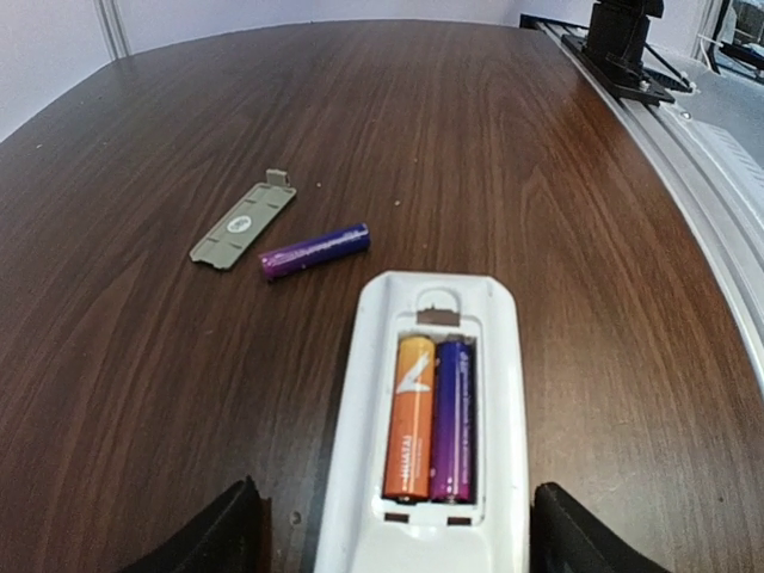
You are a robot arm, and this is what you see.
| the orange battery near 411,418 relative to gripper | Right 0.00 m, up 0.02 m and forward 0.01 m |
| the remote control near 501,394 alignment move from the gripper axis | Right 0.03 m and up 0.02 m |
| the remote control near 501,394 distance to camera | 0.10 m |
